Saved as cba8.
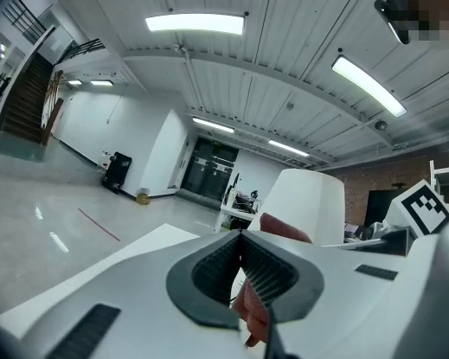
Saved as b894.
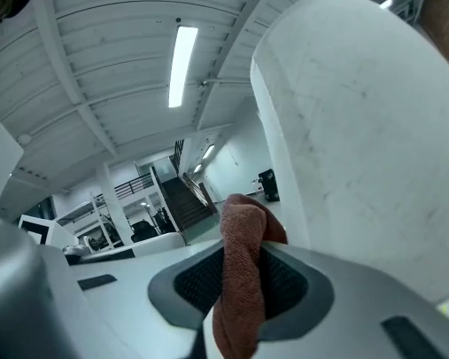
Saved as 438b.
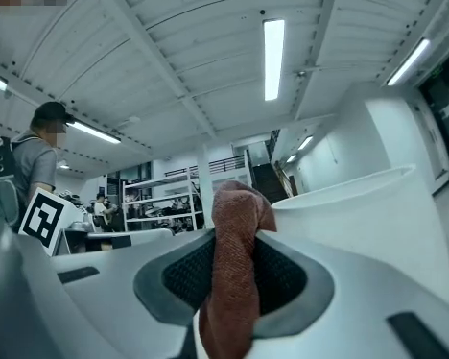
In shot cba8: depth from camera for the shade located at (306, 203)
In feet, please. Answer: 0.6
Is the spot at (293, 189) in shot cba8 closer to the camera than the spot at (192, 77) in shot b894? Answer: Yes.
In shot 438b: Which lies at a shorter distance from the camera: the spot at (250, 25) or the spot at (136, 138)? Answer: spot at (250, 25)
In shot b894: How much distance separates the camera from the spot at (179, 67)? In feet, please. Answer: 4.0
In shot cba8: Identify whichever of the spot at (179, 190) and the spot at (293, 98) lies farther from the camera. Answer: spot at (179, 190)
